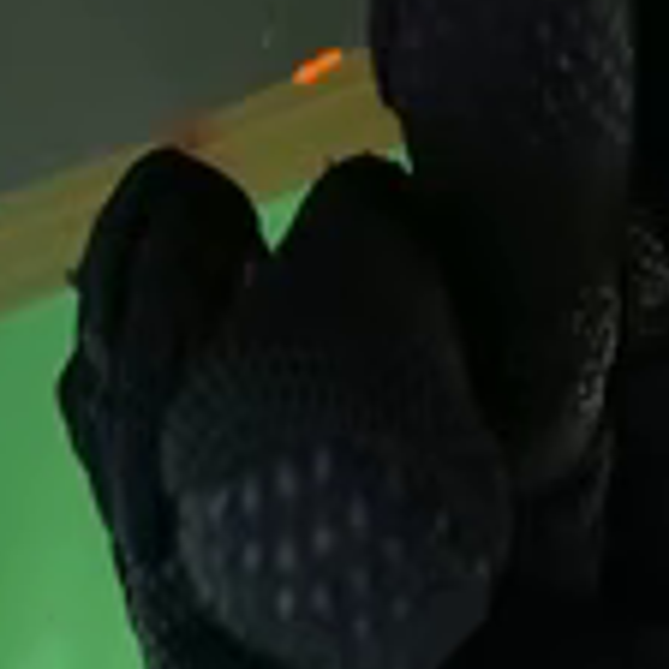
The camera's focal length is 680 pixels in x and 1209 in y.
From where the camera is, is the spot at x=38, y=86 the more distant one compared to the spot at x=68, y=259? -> No
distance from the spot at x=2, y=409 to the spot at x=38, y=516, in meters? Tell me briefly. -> About 0.125 m, straight-line.
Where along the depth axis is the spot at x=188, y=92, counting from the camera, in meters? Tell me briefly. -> Approximately 0.288 m.
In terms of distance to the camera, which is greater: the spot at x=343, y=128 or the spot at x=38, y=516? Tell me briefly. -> Looks like the spot at x=38, y=516.
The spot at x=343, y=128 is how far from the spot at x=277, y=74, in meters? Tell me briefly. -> Estimated: 0.076 m.
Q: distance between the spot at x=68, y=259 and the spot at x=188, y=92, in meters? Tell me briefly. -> The distance is about 0.136 m.
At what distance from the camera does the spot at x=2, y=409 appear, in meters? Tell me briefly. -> About 1.293 m.
